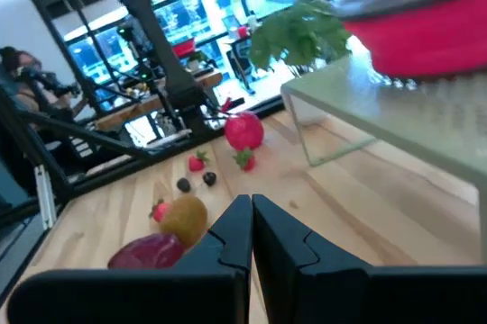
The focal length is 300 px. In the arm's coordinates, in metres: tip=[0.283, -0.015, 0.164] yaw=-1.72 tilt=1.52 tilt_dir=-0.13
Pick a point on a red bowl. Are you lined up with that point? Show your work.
Red bowl: pixel (449, 37)
Going straight down, the gripper lands: below the image
Offset right in the image ≈ 0.154 m
Offset up in the image ≈ 0.126 m
Image right, in the arm's axes = (cos(yaw), sin(yaw)) = (cos(-1.72), sin(-1.72)) = (-0.149, -0.989)
Image up, in the arm's axes = (-sin(yaw), cos(yaw)) = (0.989, -0.149)
Move = offset right × image right + offset up × image up = 0.154 × (-0.149, -0.989) + 0.126 × (0.989, -0.149) = (0.102, -0.171) m
New position = tip + move = (0.283, -0.015) + (0.102, -0.171) = (0.385, -0.186) m
Length of the move = √(0.102² + (-0.171)²) = 0.199 m
Lined up (within 0.02 m)? 0.199 ≥ 0.02, so no
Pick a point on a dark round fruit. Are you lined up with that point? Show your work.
Dark round fruit: pixel (182, 184)
Going straight down, the gripper lands: below the image
Offset right in the image ≈ -0.161 m
Offset up in the image ≈ 0.378 m
Image right, in the arm's axes = (cos(yaw), sin(yaw)) = (cos(-1.72), sin(-1.72)) = (-0.149, -0.989)
Image up, in the arm's axes = (-sin(yaw), cos(yaw)) = (0.989, -0.149)
Move = offset right × image right + offset up × image up = -0.161 × (-0.149, -0.989) + 0.378 × (0.989, -0.149) = (0.398, 0.103) m
New position = tip + move = (0.283, -0.015) + (0.398, 0.103) = (0.681, 0.088) m
Length of the move = √(0.398² + 0.103²) = 0.411 m
Lined up (within 0.02 m)? 0.411 ≥ 0.02, so no
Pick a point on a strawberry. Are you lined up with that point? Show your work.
Strawberry: pixel (244, 158)
Going straight down, the gripper lands: below the image
Offset right in the image ≈ -0.039 m
Offset up in the image ≈ 0.378 m
Image right, in the arm's axes = (cos(yaw), sin(yaw)) = (cos(-1.72), sin(-1.72)) = (-0.149, -0.989)
Image up, in the arm's axes = (-sin(yaw), cos(yaw)) = (0.989, -0.149)
Move = offset right × image right + offset up × image up = -0.039 × (-0.149, -0.989) + 0.378 × (0.989, -0.149) = (0.380, -0.018) m
New position = tip + move = (0.283, -0.015) + (0.380, -0.018) = (0.663, -0.033) m
Length of the move = √(0.380² + (-0.018)²) = 0.380 m
Lined up (within 0.02 m)? 0.380 ≥ 0.02, so no
